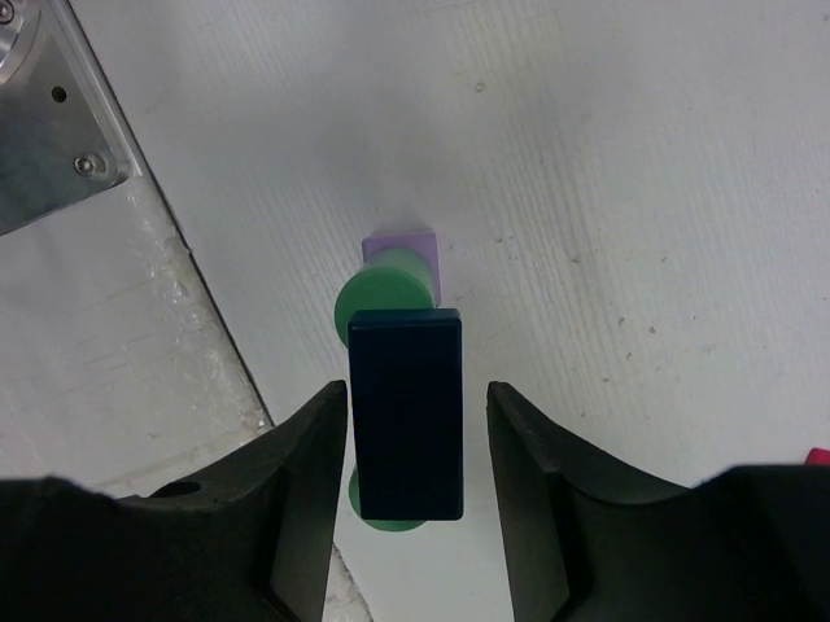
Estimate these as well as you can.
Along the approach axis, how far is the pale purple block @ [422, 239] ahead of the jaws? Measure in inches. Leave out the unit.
3.3
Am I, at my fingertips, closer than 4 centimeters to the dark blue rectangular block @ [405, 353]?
yep
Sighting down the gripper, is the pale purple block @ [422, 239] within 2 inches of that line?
yep
